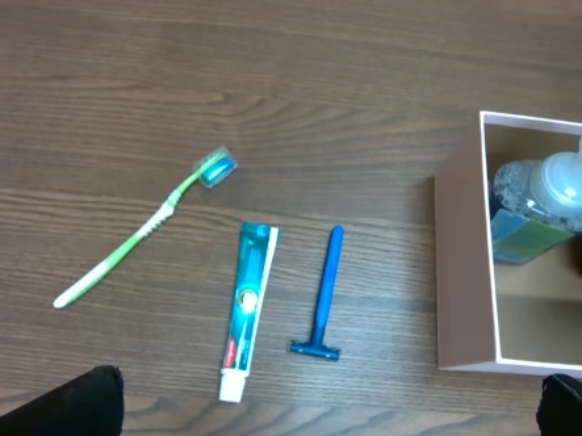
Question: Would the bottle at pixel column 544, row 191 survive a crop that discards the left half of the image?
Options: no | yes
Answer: yes

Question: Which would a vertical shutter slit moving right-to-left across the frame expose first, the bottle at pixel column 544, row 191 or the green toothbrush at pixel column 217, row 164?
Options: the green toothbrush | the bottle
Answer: the bottle

